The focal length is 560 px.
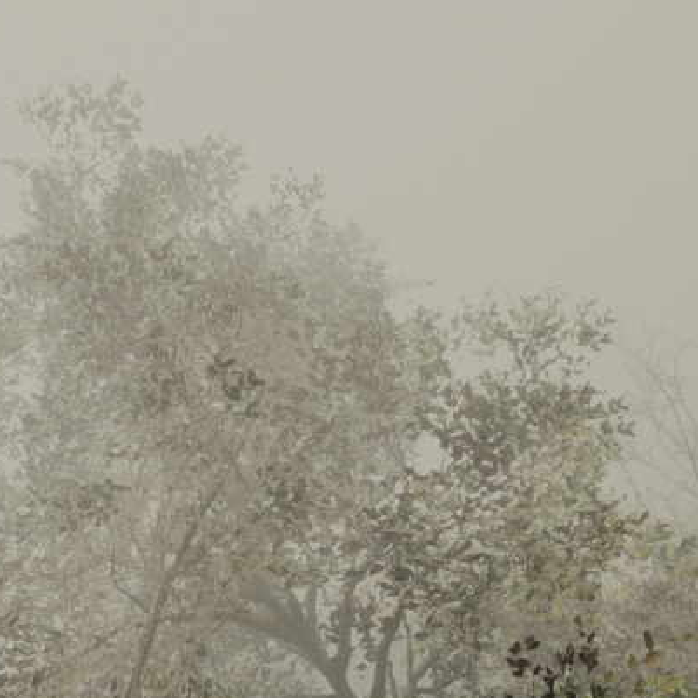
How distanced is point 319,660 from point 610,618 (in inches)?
279

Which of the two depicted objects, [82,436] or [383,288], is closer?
[82,436]

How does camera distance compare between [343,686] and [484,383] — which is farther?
[343,686]

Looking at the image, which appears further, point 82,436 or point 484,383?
point 82,436

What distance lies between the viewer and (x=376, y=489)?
26.1ft

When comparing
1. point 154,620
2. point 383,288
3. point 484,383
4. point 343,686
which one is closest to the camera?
point 154,620

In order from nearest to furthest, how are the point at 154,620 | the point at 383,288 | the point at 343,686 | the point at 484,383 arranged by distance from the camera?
the point at 154,620, the point at 484,383, the point at 343,686, the point at 383,288

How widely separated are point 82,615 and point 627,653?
36.8 ft

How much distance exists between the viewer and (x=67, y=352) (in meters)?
10.8

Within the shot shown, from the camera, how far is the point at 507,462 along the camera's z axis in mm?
7235

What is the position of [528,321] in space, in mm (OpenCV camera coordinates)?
(2503, -350, 8192)

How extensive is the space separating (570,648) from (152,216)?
6614mm

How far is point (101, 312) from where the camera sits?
6.68m

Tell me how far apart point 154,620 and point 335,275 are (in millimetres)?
7703

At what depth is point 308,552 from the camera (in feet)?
21.7

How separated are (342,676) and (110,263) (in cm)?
709

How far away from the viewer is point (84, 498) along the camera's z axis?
242 inches

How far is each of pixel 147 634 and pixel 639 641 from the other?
1164 centimetres

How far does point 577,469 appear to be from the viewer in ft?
23.8

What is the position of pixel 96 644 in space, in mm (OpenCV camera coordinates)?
(-3669, 4287, 7429)

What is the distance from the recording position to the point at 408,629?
9279mm

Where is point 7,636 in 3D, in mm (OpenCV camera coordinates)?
(-3351, 2813, 4974)

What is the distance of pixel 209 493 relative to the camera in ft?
20.7
